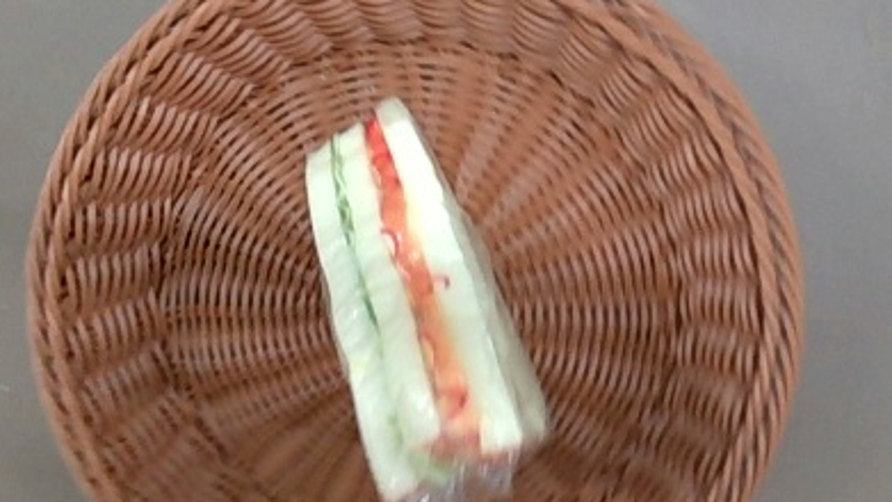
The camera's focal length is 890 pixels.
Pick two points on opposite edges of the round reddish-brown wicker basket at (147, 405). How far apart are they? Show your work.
Real size ~ 28.9 cm
Edge pixels: (29, 310), (802, 288)
Size in pixels = sqrt((802 - 29)**2 + (310 - 288)**2) = 773 px
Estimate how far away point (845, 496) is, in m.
0.398
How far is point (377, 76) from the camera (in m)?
0.355
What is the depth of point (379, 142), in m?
0.315
